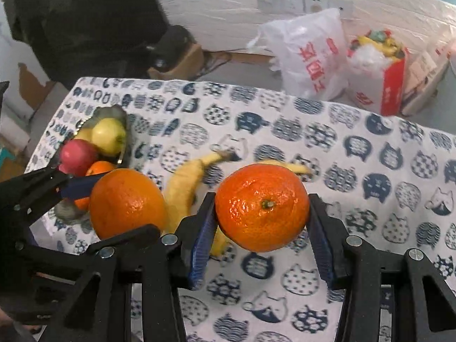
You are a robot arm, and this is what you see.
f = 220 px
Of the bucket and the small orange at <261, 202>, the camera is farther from the bucket.
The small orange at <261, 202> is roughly 4.4 centimetres across.
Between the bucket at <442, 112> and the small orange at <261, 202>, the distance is 75.7 centimetres.
